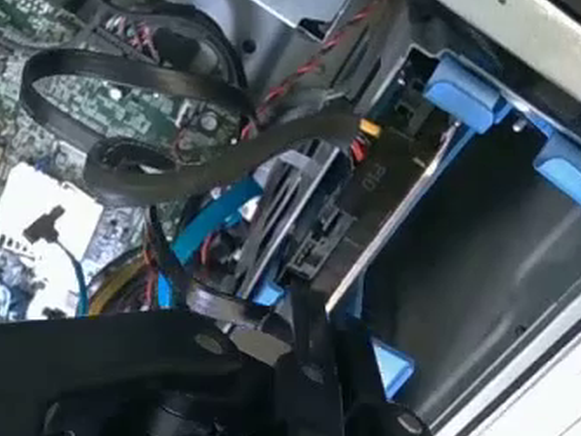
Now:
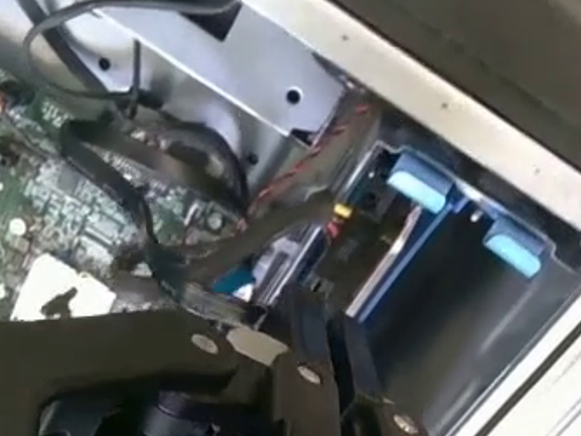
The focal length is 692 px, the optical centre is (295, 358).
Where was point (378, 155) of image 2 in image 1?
[411, 59]
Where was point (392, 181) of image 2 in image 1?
[429, 94]
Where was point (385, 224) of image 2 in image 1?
[418, 144]
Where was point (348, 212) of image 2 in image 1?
[377, 131]
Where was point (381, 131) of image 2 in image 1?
[413, 25]
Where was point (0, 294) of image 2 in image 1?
out of view
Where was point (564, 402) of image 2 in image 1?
out of view
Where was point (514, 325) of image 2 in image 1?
[557, 254]
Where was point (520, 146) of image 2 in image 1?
out of view
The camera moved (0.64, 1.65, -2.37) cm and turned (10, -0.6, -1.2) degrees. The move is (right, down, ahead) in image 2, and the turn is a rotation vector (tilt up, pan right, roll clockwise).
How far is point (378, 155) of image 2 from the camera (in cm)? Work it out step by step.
Match in image 1: (411, 59)
Lens distortion: small
Corrected for the turn = (411, 59) rotated by (-10, 0.6, 1.2) degrees = (416, 196)
Disparity in y = 196 - 155 = 41 px
Pixels from centre = 196 - 358 = -162 px
Depth = (focal length * move down - pixels from centre * move ahead) / disparity = (692 * 1.65 - (-162) * (-2.37)) / 41 = (1141.8 - 383.94) / 41 = 757.86 / 41 = 18.5 cm
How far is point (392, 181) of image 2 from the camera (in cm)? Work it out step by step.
Match in image 1: (429, 94)
Lens distortion: small
Corrected for the turn = (429, 94) rotated by (-10, 0.6, 1.2) degrees = (434, 227)
Disparity in y = 227 - 181 = 46 px
Pixels from centre = 227 - 358 = -131 px
Depth = (focal length * move down - pixels from centre * move ahead) / disparity = (692 * 1.65 - (-131) * (-2.37)) / 46 = (1141.8 - 310.47) / 46 = 831.33 / 46 = 18.1 cm
